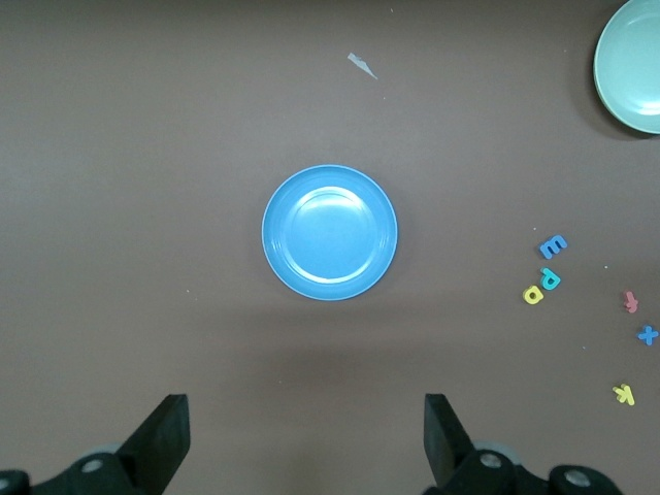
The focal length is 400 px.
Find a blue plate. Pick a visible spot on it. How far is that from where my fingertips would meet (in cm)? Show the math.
Where the fingertips would meet: at (308, 403), depth ≈ 16.4 cm
Blue plate: at (328, 229), depth ≈ 59.6 cm
Forward = object depth − fingertip depth = 59.6 − 16.4 = 43.2 cm
Right of the fingertips ≈ 0.3 cm
Down from the fingertips ≈ -9.6 cm
Total distance = √(forward² + right² + down²) = √(43.2² + 0.3² + (-9.6)²) = 44.3 cm
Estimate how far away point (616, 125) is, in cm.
58.4
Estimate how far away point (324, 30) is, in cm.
57.8
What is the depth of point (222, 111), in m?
0.590
